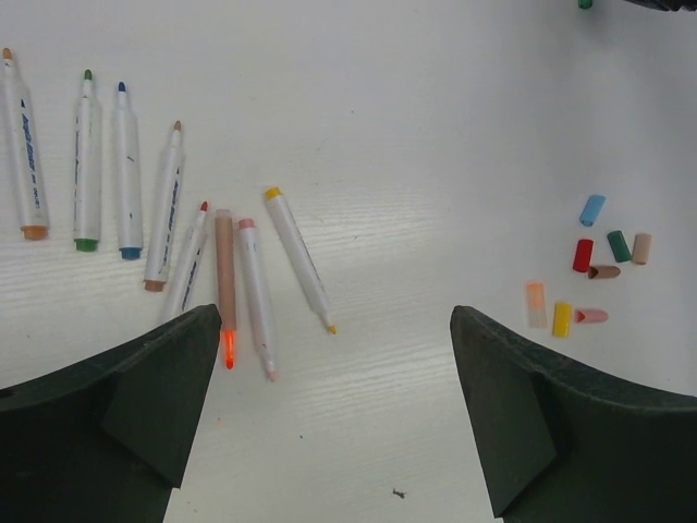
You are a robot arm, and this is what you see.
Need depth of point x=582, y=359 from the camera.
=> Roughly 39.2 cm
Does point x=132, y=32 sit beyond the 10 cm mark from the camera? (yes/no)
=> Yes
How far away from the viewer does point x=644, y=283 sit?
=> Roughly 42.4 cm
